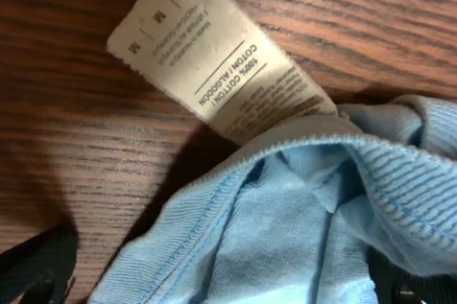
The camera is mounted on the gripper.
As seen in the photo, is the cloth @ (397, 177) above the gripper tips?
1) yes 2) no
1
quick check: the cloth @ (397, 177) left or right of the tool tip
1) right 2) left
1
